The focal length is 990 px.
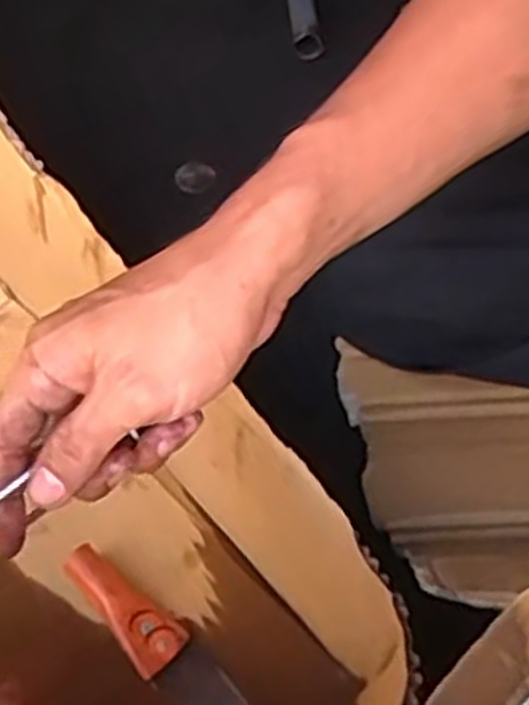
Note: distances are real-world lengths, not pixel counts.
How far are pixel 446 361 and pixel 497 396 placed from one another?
69 mm

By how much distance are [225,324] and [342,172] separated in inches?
2.97

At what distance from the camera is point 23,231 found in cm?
62.3

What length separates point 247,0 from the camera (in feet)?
3.885

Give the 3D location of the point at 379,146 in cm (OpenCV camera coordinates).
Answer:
(4.5, -8.1, 38.7)

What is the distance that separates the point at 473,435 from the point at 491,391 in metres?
0.044

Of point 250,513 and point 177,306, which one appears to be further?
point 250,513

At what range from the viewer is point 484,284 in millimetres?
557

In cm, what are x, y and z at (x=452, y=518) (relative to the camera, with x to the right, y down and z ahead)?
(10.9, 9.6, 57.9)

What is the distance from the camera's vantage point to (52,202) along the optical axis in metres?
0.563

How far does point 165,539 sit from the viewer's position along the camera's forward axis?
1.901ft

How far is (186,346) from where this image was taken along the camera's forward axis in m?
0.364

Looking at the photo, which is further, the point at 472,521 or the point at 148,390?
the point at 472,521

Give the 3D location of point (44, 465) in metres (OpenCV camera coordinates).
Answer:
(-0.087, 0.044, 0.389)

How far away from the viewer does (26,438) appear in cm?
39.1

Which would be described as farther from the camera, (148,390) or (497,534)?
(497,534)

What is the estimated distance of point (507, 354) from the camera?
60.4 cm

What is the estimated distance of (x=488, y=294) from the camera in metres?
0.563

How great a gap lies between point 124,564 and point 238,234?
0.260m

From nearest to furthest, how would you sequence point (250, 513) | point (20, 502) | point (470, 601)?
point (20, 502) < point (470, 601) < point (250, 513)

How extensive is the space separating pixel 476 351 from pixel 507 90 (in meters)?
0.232

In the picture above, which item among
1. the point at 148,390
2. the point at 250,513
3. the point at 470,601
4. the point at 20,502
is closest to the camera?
the point at 148,390
